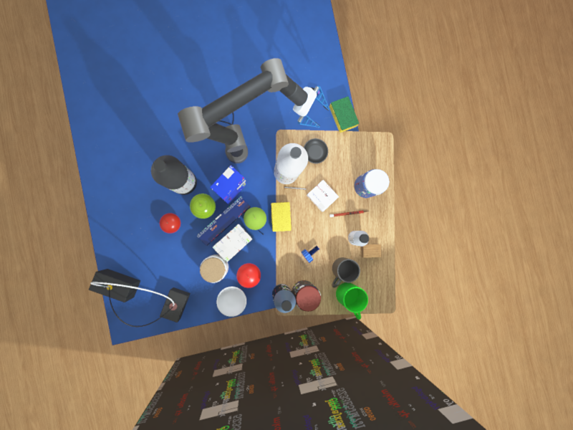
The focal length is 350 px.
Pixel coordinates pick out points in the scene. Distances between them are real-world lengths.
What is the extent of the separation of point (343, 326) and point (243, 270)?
917 millimetres

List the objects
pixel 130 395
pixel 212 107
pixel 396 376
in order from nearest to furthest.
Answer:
pixel 212 107, pixel 396 376, pixel 130 395

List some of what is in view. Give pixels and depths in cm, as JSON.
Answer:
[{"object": "jar", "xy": [213, 269], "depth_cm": 111.2}, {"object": "bottle", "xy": [173, 175], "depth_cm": 95.8}]

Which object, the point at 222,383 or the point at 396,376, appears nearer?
the point at 396,376

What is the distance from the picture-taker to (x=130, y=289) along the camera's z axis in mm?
1109

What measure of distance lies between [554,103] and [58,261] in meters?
3.016

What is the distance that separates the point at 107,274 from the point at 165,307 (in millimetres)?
206

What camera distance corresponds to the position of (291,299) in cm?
105.4

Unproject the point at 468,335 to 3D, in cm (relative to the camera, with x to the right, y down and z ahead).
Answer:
(105.3, 70.0, 203.7)

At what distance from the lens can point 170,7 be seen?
1238 millimetres

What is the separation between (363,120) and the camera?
2.043m

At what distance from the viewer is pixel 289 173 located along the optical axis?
3.317ft

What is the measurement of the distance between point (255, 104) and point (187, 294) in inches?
27.46

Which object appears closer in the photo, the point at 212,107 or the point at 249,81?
the point at 212,107

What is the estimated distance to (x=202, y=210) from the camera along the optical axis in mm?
1141

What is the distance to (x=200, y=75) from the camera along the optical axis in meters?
1.236

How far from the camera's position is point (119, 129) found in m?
1.204

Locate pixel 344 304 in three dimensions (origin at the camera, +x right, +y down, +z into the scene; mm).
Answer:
(186, 287, 1130)
